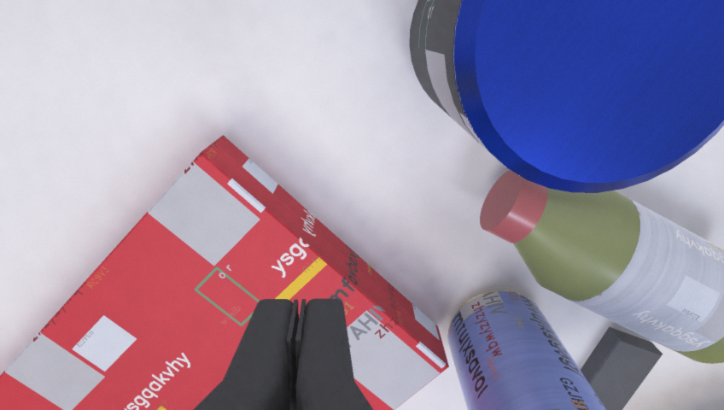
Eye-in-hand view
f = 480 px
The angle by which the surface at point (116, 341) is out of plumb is 90 deg.
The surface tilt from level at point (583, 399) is 90 deg.
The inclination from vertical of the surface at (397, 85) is 90 deg.
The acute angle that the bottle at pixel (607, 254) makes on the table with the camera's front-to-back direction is 61 deg.
